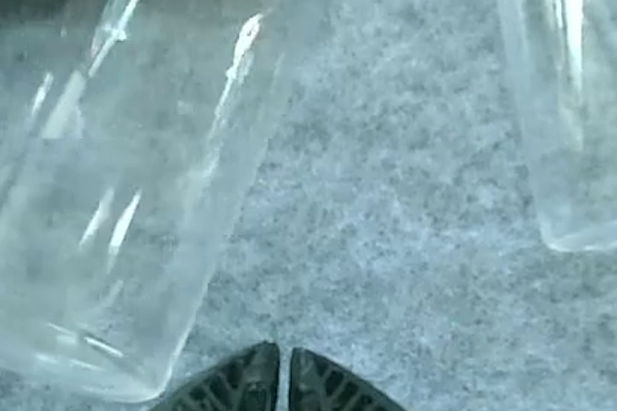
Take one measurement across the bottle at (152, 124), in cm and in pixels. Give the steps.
Actual size: about 5.1 cm
Opposite edges: (46, 77), (254, 171)
Apparent size = sqrt((254 - 46)^2 + (171 - 77)^2) = 228 px
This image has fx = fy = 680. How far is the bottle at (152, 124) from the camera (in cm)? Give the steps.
Depth = focal length * actual size / apparent size = 680 * 5.1 / 228 = 15.2 cm
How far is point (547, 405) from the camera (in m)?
0.13
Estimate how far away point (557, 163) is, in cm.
13.7
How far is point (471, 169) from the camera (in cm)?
13.8
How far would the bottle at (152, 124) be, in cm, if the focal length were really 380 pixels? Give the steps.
Depth = focal length * actual size / apparent size = 380 * 5.1 / 228 = 8.5 cm
